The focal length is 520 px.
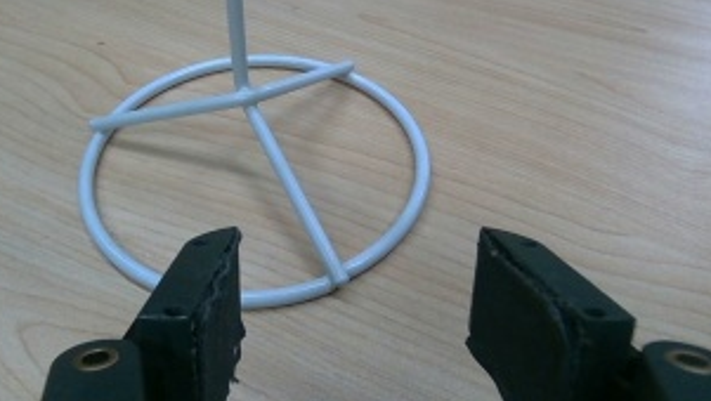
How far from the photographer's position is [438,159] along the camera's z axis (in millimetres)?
214

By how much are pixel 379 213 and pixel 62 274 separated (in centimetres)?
11.3

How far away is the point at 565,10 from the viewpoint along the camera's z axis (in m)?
0.30

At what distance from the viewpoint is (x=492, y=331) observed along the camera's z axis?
0.10 metres

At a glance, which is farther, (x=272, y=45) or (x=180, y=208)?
(x=272, y=45)

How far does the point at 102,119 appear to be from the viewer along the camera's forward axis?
205mm

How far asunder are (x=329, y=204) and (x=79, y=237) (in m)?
0.09

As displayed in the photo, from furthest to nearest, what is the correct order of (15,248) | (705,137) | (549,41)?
(549,41) > (705,137) > (15,248)

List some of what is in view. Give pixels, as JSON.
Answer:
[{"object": "base ring", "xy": [256, 175]}]

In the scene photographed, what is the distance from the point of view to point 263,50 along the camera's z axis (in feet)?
0.85

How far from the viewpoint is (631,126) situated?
23.5 centimetres

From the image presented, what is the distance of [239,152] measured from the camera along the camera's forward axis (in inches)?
8.23

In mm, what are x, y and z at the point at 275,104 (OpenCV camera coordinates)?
(-36, -43, 231)

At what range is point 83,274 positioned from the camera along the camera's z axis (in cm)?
16.5

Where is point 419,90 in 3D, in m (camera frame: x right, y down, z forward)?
(0.029, -0.050, 0.244)

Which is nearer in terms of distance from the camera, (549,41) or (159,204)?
(159,204)

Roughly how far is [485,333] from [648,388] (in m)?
0.04

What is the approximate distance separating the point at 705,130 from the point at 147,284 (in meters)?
0.24
